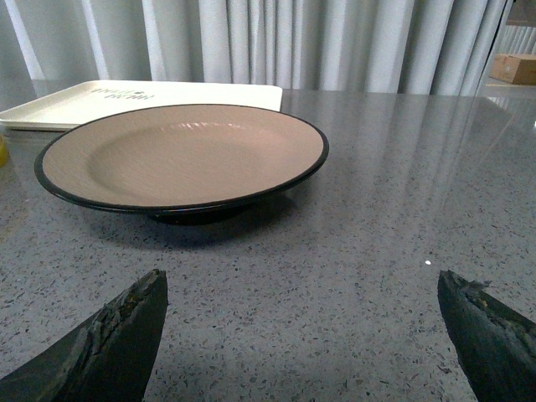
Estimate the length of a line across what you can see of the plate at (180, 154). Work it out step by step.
Physical span ≈ 20.0 cm
Edges: (34, 164), (322, 164)
Span in pixels = 322 - 34 = 288 px
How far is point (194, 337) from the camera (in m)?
0.168
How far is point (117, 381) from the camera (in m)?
0.074
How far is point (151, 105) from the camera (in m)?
0.557
